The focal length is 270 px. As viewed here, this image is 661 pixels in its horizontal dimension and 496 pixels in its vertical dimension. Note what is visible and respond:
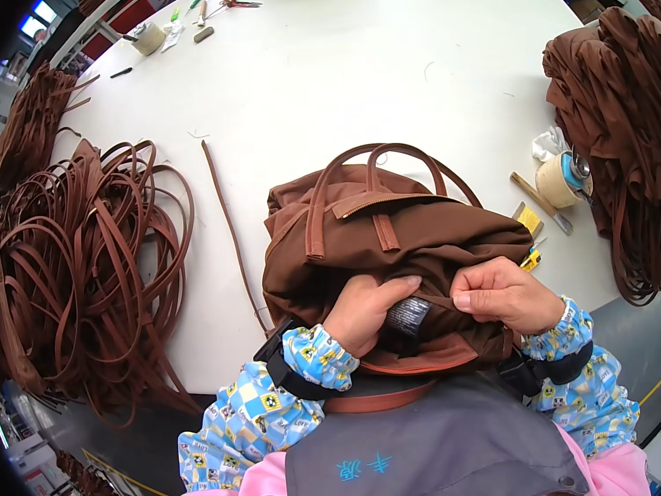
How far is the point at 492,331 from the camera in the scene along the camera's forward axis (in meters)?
0.203

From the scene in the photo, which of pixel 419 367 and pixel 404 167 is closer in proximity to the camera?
pixel 419 367

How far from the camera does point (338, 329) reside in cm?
21.9

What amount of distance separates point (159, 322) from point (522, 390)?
0.558 m

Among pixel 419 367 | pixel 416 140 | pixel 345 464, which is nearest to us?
pixel 345 464

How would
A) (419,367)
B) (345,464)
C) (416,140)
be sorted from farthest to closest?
(416,140) > (419,367) > (345,464)

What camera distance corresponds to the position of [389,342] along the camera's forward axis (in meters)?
0.256

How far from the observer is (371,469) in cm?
13.3

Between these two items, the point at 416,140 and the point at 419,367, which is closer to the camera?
the point at 419,367

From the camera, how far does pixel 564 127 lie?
13.75 inches

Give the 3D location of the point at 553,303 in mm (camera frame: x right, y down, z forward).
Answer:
(177, 44, 156)

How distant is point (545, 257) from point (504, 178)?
0.160 m

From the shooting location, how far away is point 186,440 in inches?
7.28

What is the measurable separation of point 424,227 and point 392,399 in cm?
16.7

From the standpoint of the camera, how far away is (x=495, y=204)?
14.89 inches

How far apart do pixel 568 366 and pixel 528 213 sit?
0.981 feet

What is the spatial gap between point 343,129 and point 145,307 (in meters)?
0.469

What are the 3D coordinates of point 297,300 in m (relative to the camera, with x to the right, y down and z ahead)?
(-0.037, 0.058, 0.292)

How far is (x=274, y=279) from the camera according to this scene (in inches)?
10.31

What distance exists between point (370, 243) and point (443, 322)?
97mm

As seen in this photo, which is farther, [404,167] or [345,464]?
[404,167]

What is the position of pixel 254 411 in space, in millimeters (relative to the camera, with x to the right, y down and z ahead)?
(-67, 134, 187)

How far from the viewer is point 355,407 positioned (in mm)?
224
